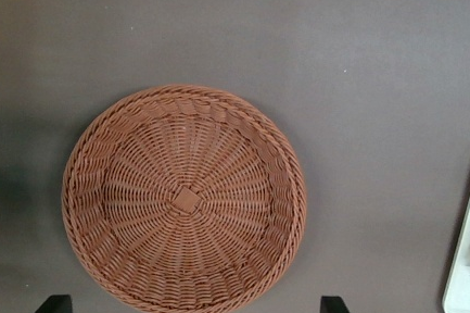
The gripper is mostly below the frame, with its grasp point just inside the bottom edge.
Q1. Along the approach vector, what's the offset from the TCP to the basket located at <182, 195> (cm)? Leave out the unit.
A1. 38.1

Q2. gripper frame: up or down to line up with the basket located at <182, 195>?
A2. down

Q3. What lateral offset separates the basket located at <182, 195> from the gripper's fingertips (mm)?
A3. 48 left

